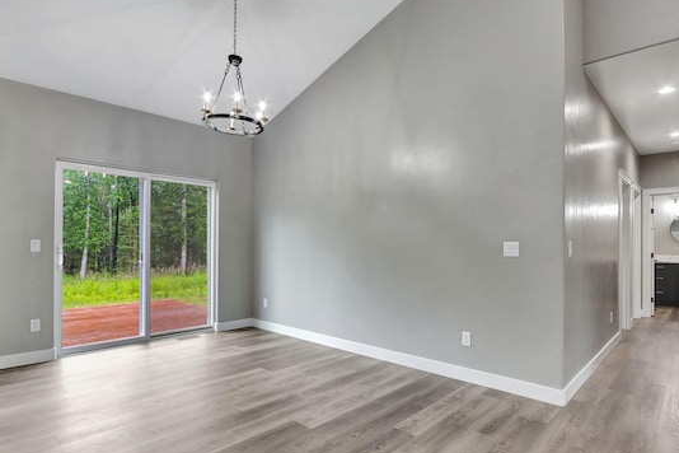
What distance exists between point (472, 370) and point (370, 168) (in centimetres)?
227

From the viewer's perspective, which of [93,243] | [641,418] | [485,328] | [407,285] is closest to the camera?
[641,418]

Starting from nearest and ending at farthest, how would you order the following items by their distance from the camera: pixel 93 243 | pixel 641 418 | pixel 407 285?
pixel 641 418 < pixel 407 285 < pixel 93 243

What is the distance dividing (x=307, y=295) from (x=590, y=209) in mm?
3257

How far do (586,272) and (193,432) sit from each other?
3448 millimetres

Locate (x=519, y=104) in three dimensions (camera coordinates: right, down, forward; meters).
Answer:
(1.46, -0.98, 3.26)

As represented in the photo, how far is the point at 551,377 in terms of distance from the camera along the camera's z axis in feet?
9.89

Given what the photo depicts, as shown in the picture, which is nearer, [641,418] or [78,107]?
[641,418]

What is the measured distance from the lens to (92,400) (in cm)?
316

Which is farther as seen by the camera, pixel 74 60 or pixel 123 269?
pixel 123 269

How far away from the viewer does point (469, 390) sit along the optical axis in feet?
10.8

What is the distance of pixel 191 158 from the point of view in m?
5.43

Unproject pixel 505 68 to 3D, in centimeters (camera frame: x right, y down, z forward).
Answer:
(138, -131, 336)

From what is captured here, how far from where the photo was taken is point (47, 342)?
4.27 metres

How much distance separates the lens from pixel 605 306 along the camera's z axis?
421 cm

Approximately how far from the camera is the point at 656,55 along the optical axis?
325 cm

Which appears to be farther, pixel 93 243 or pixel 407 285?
pixel 93 243

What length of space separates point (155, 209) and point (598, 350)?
5259 millimetres

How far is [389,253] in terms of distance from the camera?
4188 mm

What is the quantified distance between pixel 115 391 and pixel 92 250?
1991 mm

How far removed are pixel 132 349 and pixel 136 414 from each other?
202 cm

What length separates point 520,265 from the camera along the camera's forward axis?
322 centimetres

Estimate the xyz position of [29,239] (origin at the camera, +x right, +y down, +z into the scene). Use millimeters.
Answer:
(-3100, 141, 4207)
